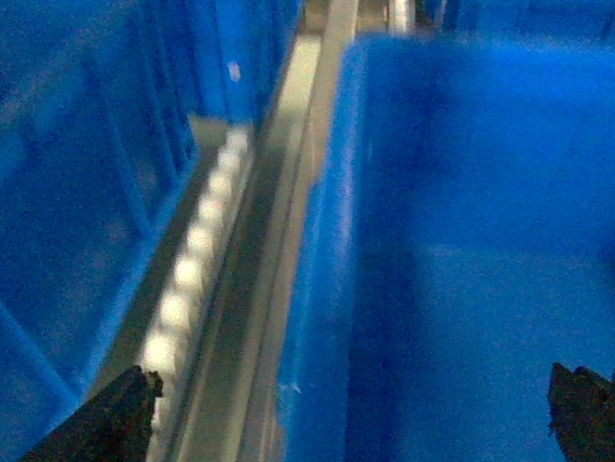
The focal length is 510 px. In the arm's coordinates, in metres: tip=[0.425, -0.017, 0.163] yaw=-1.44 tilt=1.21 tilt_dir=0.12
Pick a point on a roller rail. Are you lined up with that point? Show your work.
Roller rail: at (195, 277)
Spot straight below the gripper: (354, 455)
Gap right in the picture ≈ -0.107 m
Gap up in the picture ≈ 0.207 m
Picture right, in the arm's axes = (cos(yaw), sin(yaw)) = (cos(-1.44), sin(-1.44)) = (0.130, -0.991)
Picture up, in the arm's axes = (-sin(yaw), cos(yaw)) = (0.991, 0.130)
Move = gap right × picture right + gap up × picture up = -0.107 × (0.130, -0.991) + 0.207 × (0.991, 0.130) = (0.191, 0.133) m
Target = tip + move = (0.425, -0.017) + (0.191, 0.133) = (0.616, 0.116) m
Distance to move = √(0.191² + 0.133²) = 0.233 m
Lined up (within 0.02 m)? 0.233 ≥ 0.02, so no
